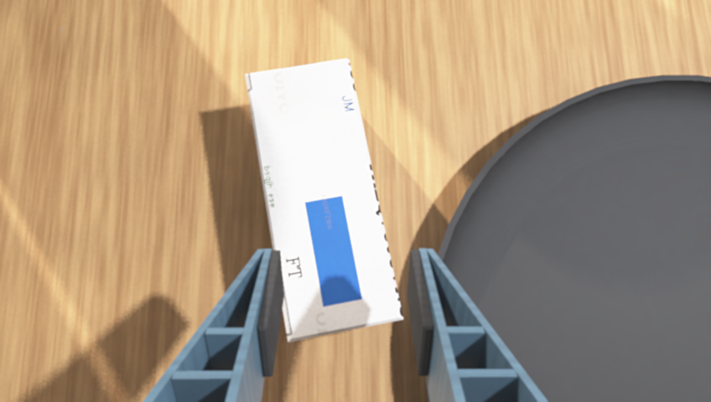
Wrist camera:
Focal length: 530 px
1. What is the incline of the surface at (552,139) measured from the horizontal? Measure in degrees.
~22°.
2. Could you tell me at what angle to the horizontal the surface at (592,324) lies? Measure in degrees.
~0°.
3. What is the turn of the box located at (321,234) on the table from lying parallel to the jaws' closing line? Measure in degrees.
~79°.
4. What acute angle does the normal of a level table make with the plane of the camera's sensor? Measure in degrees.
~77°.
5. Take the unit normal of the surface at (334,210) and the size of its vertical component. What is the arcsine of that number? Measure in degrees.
~90°.
